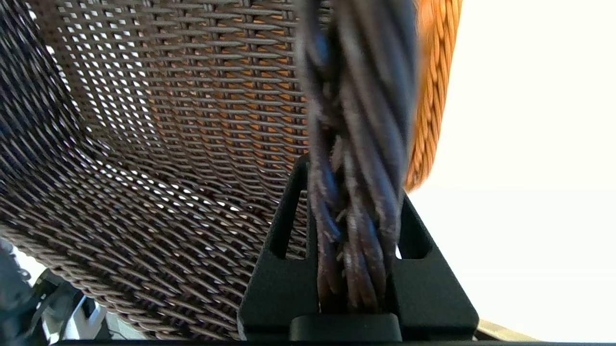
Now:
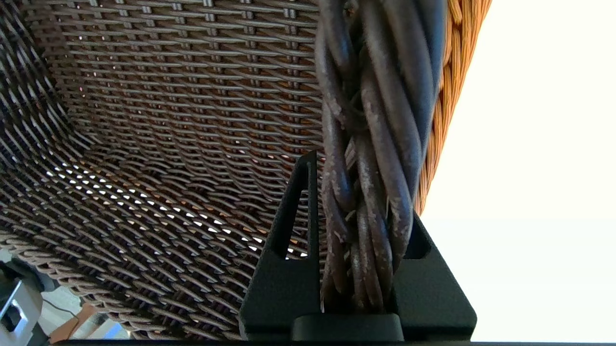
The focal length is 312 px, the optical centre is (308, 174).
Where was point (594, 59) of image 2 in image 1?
[581, 39]
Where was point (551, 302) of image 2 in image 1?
[588, 269]
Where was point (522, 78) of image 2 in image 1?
[524, 60]
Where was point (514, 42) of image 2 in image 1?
[512, 33]
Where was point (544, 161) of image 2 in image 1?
[555, 129]
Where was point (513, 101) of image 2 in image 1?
[519, 80]
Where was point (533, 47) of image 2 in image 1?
[529, 35]
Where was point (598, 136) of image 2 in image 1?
[598, 101]
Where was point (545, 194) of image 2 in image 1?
[560, 159]
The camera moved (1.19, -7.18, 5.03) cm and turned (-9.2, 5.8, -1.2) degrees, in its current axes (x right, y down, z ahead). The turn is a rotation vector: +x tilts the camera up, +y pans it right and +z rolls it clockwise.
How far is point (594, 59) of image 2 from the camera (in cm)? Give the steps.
In image 1: (581, 39)
Lens distortion: small
Without the rotation = (581, 39) rotated by (9.2, -5.8, 1.2) degrees = (552, -5)
Disparity in y = -5 - 59 = -64 px
Pixels from centre = -5 - 174 = -179 px
Depth = (focal length * move down - pixels from centre * move ahead) / disparity = (312 * (-7.18) - (-179) * 5.03) / (-64) = (-2240.16 - (-900.37)) / (-64) = -1339.79 / (-64) = 20.9 cm
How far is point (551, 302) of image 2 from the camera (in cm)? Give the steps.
In image 1: (588, 269)
Lens distortion: small
Without the rotation = (588, 269) rotated by (9.2, -5.8, 1.2) degrees = (526, 216)
Disparity in y = 216 - 302 = -86 px
Pixels from centre = 216 - 174 = 42 px
Depth = (focal length * move down - pixels from centre * move ahead) / disparity = (312 * (-7.18) - 42 * 5.03) / (-86) = (-2240.16 - 211.26) / (-86) = -2451.42 / (-86) = 28.5 cm
